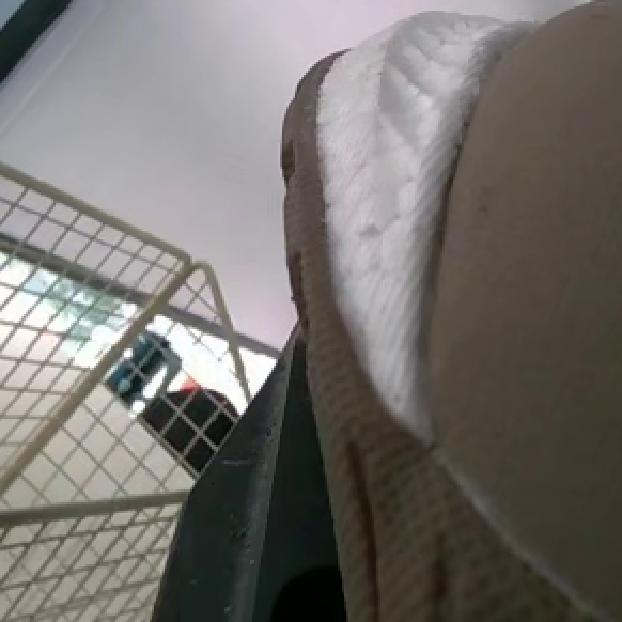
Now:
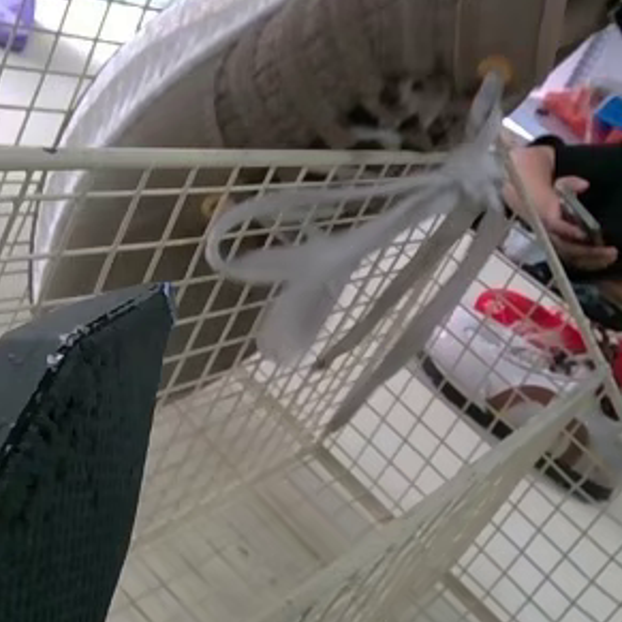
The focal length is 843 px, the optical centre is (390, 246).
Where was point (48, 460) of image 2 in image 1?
on the gripper
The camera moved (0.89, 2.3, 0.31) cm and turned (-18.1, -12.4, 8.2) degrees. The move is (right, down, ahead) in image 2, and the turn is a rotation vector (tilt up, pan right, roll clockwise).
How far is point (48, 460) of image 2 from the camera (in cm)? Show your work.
Same point in image 1: it moves with the camera, so can't triangulate
Estimated depth ≈ 6.8 cm
